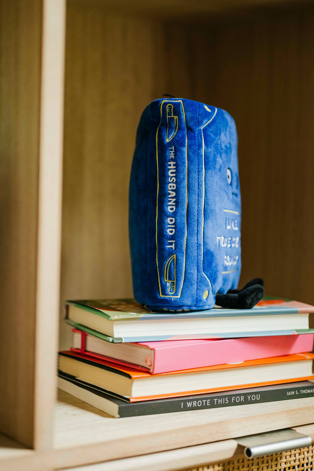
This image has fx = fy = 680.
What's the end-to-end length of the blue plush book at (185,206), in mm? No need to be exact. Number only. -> 183
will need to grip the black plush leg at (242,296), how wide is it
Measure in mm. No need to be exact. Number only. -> 19
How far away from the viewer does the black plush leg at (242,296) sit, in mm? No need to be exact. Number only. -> 626
